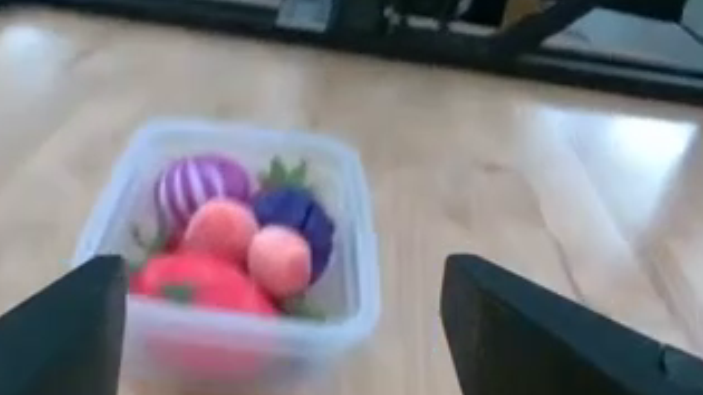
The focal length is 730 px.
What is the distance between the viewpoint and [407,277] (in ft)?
1.300

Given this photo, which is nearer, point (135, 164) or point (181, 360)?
point (181, 360)

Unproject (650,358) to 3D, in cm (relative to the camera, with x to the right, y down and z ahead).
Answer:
(2.9, 1.6, 7.8)

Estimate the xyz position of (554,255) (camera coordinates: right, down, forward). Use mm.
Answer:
(114, 33, 442)

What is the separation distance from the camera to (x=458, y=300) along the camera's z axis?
10.5 cm

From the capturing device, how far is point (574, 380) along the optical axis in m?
0.079

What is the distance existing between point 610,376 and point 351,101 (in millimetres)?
541

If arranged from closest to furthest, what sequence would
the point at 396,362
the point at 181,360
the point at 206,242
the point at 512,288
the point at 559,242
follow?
the point at 512,288 → the point at 181,360 → the point at 206,242 → the point at 396,362 → the point at 559,242

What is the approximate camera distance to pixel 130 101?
53.4 centimetres

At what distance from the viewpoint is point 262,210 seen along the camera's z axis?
13.50 inches

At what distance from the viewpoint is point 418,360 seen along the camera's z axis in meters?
0.340

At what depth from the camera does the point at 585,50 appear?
2.602ft

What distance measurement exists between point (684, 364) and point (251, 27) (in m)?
0.675

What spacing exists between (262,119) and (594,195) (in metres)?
0.237

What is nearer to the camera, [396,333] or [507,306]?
[507,306]

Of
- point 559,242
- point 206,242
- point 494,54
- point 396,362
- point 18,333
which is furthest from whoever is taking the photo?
point 494,54

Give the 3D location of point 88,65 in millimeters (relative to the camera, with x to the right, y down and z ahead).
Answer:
(-222, -111, 580)

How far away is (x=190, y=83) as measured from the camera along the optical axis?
1.902 feet

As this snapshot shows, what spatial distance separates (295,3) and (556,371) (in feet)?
2.373

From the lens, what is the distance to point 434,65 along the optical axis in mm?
714

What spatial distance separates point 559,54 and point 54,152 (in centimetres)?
51.8

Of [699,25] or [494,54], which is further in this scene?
[699,25]

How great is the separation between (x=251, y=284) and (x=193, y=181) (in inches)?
3.26
